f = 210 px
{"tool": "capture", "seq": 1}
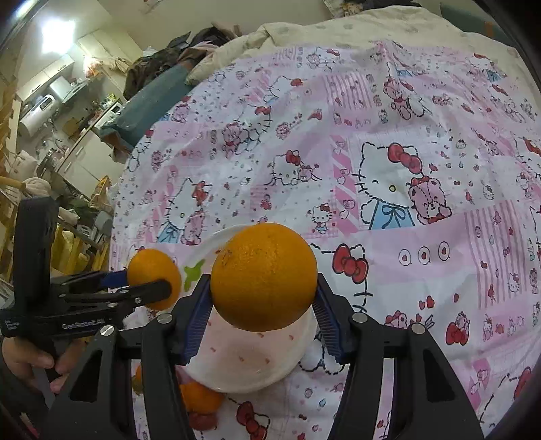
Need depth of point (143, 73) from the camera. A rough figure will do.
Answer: 0.58 metres.
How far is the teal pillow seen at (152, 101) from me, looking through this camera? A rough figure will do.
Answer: 0.47 metres.
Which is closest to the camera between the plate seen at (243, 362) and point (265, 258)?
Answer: Point (265, 258).
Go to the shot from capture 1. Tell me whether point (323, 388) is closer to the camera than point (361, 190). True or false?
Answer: True.
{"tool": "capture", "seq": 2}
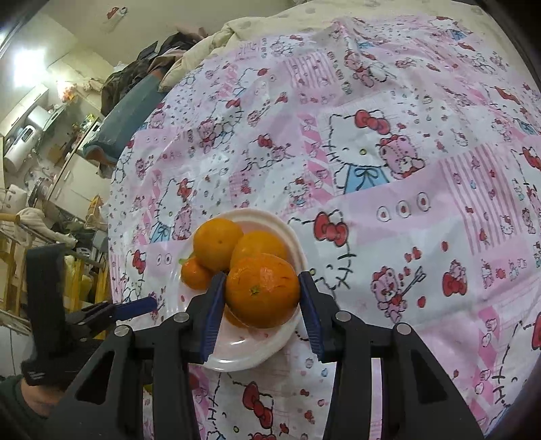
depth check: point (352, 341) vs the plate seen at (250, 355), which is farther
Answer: The plate seen at (250, 355).
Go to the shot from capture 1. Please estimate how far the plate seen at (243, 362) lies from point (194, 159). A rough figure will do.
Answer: 0.36 metres.
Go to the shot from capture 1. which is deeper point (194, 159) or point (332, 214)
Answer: Point (194, 159).
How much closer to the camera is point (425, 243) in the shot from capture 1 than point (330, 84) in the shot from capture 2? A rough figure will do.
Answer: 0.12 metres.
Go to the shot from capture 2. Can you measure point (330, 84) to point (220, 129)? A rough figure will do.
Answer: 0.22 metres.
